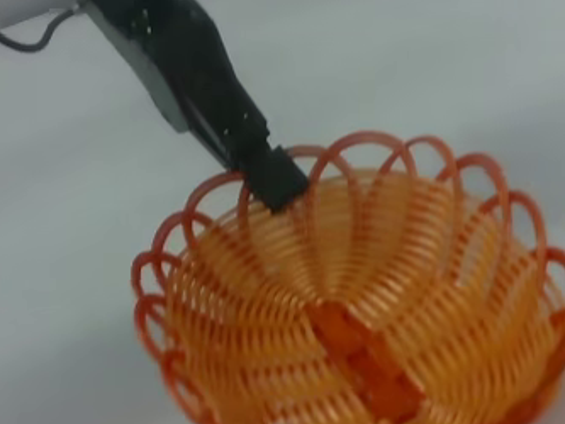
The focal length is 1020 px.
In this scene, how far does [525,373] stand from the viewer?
32.6 cm

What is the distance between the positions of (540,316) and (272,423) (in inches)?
3.81

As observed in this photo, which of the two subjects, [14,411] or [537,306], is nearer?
[537,306]

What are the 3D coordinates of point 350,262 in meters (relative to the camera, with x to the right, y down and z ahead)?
(0.026, 0.019, 0.392)

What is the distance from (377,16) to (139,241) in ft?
0.848

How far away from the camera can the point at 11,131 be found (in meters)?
0.645

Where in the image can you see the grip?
(270,177)

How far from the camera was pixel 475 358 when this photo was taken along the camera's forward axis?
347 mm

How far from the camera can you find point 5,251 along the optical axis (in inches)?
20.21

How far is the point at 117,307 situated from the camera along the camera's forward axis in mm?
448

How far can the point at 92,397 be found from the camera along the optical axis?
0.398 meters

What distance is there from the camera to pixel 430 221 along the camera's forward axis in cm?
38.3

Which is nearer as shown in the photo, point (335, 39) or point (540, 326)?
point (540, 326)

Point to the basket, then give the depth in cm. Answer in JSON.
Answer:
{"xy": [360, 329], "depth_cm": 37.5}

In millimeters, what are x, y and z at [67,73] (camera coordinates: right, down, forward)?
(-147, -94, 707)

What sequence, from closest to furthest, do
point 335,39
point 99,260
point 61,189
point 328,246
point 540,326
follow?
1. point 540,326
2. point 328,246
3. point 99,260
4. point 61,189
5. point 335,39

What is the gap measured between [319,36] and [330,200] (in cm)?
28.4

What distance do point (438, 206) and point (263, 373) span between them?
0.295 ft

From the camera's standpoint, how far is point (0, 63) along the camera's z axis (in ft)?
2.481
